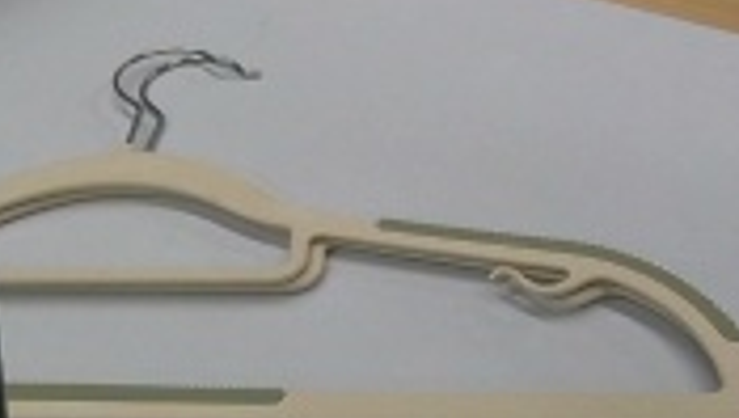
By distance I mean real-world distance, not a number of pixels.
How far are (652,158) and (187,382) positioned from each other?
190 millimetres

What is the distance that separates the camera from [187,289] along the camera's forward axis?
0.999 ft

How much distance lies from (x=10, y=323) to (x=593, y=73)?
0.830 ft

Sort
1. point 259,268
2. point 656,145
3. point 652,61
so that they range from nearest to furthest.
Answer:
1. point 259,268
2. point 656,145
3. point 652,61

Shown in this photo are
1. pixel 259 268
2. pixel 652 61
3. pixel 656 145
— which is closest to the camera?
pixel 259 268

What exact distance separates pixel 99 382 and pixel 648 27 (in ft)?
0.94

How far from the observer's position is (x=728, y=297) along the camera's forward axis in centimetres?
29.2

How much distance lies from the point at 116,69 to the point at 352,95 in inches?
4.48

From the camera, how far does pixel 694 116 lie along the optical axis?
36.8cm

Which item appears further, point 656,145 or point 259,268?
point 656,145

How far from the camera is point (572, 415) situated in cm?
25.4

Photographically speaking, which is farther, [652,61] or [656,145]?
[652,61]

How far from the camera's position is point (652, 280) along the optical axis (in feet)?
0.96

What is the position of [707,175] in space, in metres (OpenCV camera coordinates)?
(0.122, -0.012, 0.338)

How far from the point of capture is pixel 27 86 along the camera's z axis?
412 mm

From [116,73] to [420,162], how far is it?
0.512 feet

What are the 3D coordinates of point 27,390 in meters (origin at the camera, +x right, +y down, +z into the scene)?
(-0.105, 0.056, 0.274)

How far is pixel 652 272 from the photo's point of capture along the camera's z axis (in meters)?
0.30

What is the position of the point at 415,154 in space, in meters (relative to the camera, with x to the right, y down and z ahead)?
(0.018, -0.021, 0.358)

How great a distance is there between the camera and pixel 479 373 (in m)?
0.27

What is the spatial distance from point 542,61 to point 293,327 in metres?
0.18

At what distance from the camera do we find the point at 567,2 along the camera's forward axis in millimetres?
443

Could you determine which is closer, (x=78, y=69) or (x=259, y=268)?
(x=259, y=268)
